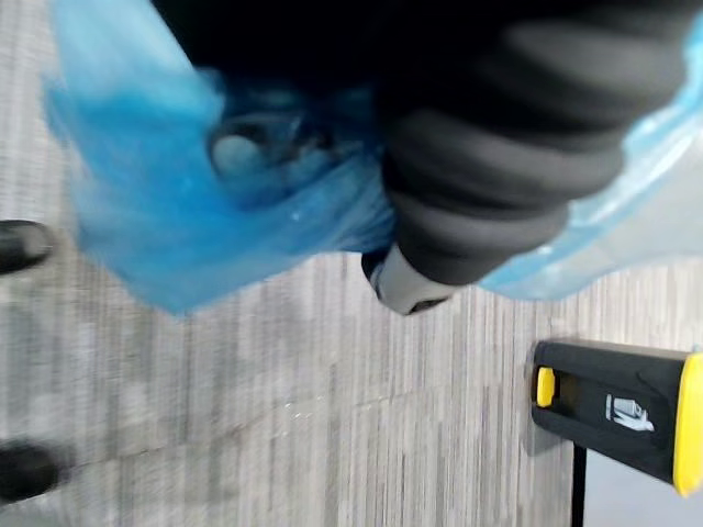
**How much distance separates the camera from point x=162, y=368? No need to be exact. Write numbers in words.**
Fifty-three centimetres.

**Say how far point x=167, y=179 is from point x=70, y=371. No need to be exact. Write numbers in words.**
Fifty-five centimetres.

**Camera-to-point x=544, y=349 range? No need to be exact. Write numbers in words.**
One hundred seven centimetres.

